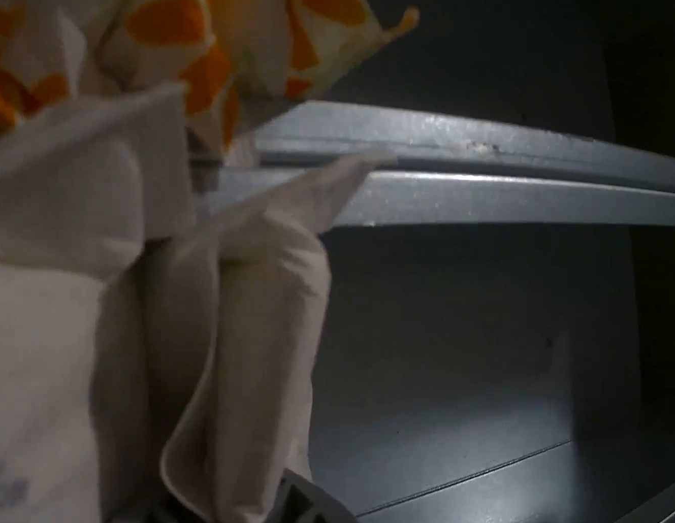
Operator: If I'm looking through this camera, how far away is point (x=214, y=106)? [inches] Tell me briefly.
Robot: Roughly 3.0 inches.
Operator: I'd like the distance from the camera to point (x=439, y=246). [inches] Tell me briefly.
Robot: About 9.0 inches.
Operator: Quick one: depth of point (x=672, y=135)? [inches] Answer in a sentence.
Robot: I'd say 12.4 inches.
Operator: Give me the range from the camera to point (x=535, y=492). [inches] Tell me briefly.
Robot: 9.6 inches or so.
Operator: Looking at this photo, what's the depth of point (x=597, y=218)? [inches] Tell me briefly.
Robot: Estimated at 6.0 inches.
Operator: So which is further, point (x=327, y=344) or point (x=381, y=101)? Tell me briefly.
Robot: Probably point (x=381, y=101).
